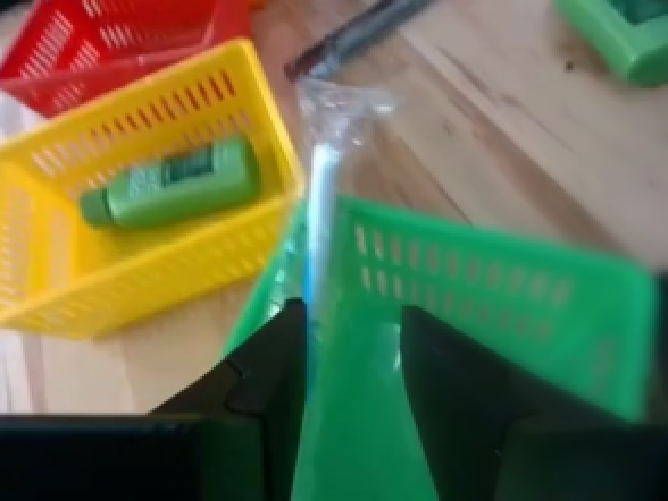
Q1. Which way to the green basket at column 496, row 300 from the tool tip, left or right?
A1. right

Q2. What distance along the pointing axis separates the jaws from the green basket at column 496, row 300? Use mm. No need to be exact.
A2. 53

